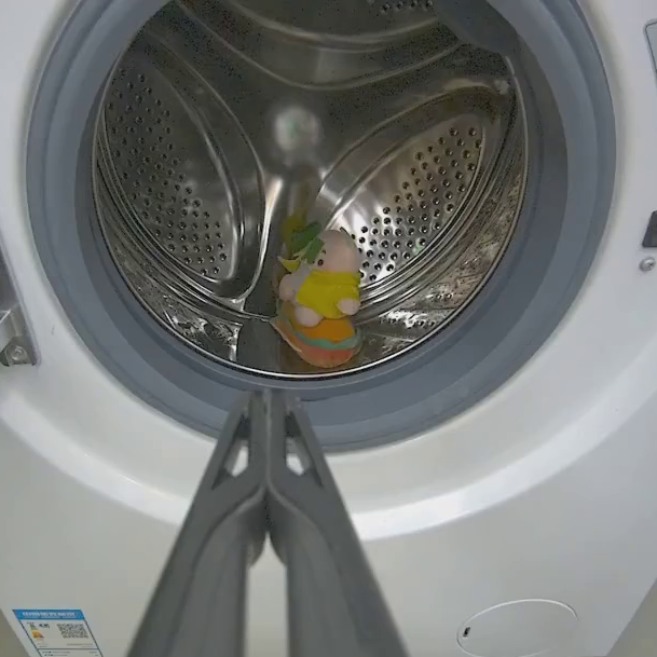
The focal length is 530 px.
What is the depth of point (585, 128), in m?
0.274
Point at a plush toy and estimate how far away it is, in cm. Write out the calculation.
Pixel: (318, 287)
Edge pixels: (279, 294), (359, 296)
Apparent size = sqrt((359 - 279)^2 + (296 - 294)^2) = 80 px
True size: about 10.1 cm
Depth = focal length * true size / apparent size = 530 * 10.1 / 80 = 66.9 cm
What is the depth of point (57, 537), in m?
0.440
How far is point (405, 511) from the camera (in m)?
0.432
